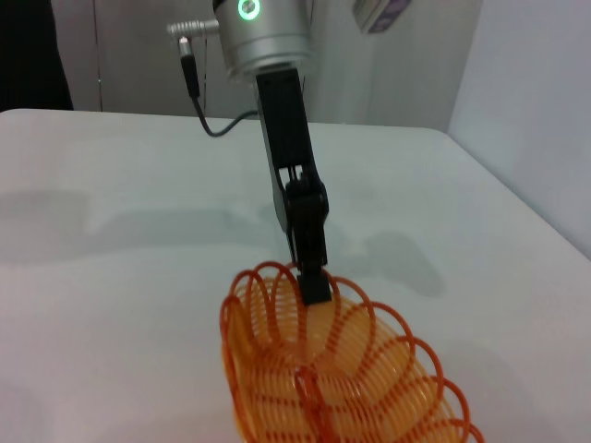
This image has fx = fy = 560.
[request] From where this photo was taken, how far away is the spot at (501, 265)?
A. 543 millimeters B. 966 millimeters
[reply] A
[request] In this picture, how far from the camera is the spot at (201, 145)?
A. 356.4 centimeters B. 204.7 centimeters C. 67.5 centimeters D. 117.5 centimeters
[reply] C
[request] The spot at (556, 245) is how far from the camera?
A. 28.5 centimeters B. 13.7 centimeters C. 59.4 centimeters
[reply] C
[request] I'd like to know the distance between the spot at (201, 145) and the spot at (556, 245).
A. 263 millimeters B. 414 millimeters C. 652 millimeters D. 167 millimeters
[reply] B
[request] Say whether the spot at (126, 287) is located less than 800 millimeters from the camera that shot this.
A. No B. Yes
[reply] B
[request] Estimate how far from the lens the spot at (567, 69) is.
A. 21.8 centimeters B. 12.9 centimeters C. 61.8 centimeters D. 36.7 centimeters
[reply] C
